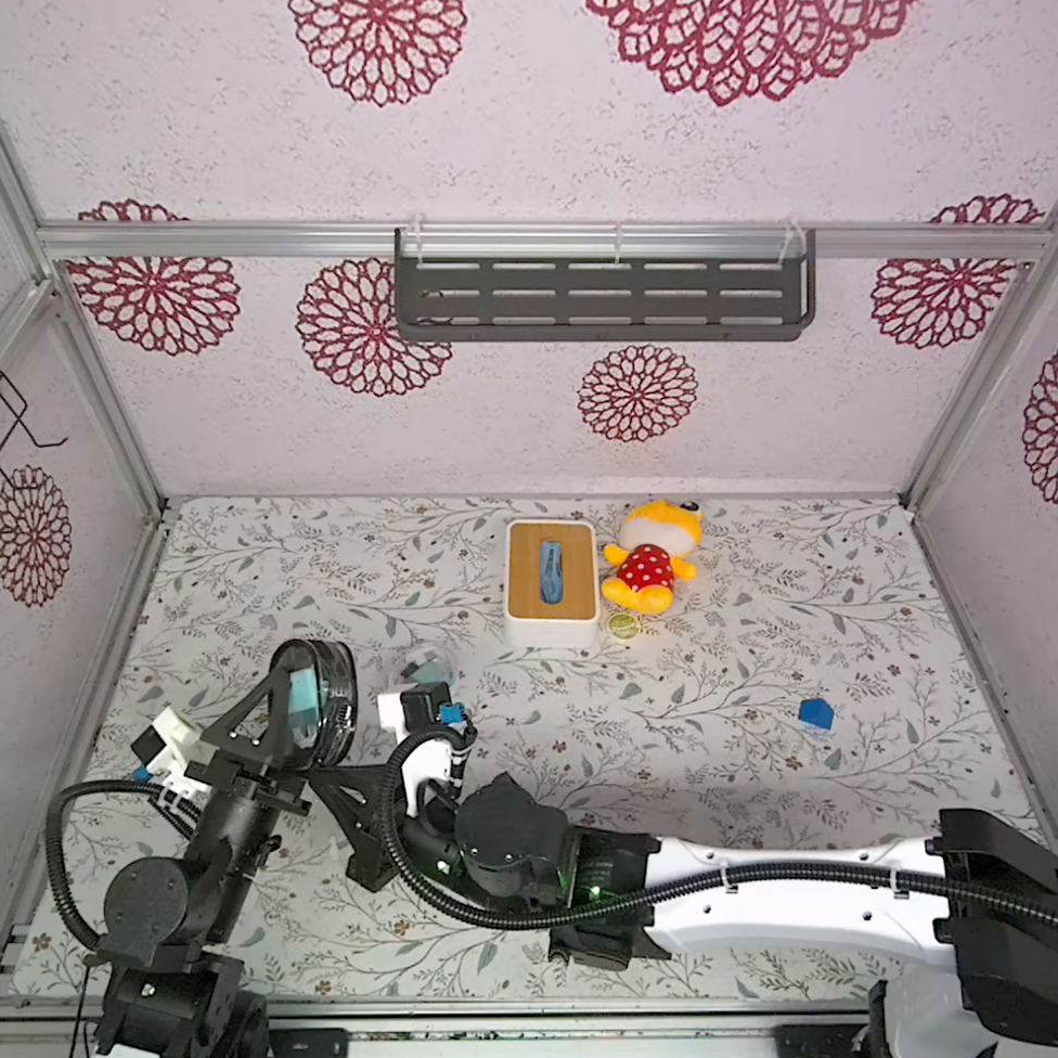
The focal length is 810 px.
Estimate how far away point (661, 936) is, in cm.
52.3
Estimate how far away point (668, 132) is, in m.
0.87
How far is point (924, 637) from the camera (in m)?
1.08
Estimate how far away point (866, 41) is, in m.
0.81
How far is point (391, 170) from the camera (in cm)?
90.1
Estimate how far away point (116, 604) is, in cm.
117.7
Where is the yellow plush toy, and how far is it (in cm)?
(650, 558), 108.4 cm
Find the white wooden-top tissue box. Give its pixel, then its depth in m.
(553, 565), 1.111 m
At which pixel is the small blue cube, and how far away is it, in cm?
(815, 710), 100.7 cm
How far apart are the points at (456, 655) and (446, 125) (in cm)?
61.3
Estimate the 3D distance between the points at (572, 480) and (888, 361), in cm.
47.1
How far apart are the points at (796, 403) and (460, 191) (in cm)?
56.6
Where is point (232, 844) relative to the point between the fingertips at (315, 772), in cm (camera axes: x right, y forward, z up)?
-5.6, -3.5, -4.7
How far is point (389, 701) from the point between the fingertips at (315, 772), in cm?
11.3
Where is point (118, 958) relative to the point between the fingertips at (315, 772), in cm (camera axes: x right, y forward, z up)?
-9.8, -13.0, -8.9
